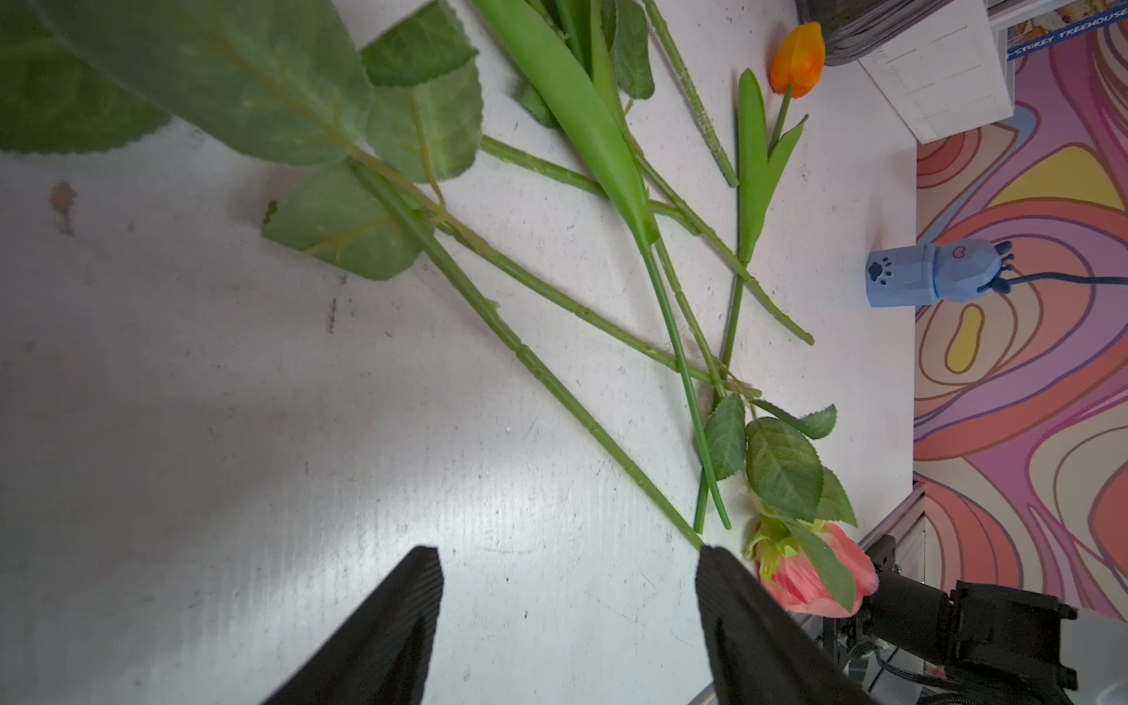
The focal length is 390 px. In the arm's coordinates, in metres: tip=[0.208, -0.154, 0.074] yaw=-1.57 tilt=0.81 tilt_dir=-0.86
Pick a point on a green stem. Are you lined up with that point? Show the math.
Green stem: pixel (691, 94)
Going straight down, the gripper lands at: (458, 495)
Offset right in the image ≈ 0.129 m
Offset up in the image ≈ 0.184 m
Image right, in the arm's axes = (cos(yaw), sin(yaw)) = (cos(-1.57), sin(-1.57)) = (0.001, -1.000)
Image up, in the arm's axes = (-sin(yaw), cos(yaw)) = (1.000, 0.001)
Move = offset right · image right + offset up · image up = 0.129 · (0.001, -1.000) + 0.184 · (1.000, 0.001) = (0.184, -0.129) m
Target = tip + move = (0.208, -0.154) + (0.184, -0.129) = (0.392, -0.283) m
Distance to move = √(0.184² + (-0.129)²) = 0.225 m
Lined up (within 0.02 m)? 0.225 ≥ 0.02, so no
